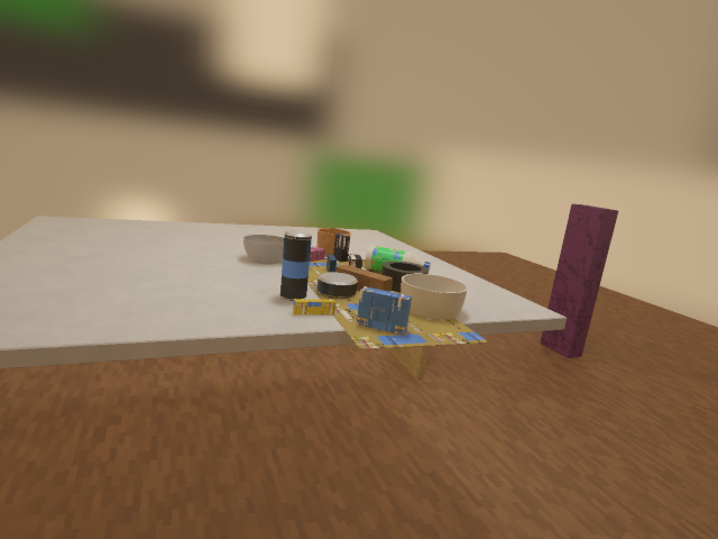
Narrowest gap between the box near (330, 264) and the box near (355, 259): 0.055 m
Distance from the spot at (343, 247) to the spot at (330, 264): 0.145 m
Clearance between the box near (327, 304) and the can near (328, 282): 0.080 m
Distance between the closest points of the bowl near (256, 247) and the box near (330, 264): 0.102 m
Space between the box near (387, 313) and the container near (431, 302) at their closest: 0.084 m
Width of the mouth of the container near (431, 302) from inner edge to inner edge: 0.128 m
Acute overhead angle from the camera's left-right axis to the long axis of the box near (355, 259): 83 degrees
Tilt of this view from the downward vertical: 76 degrees
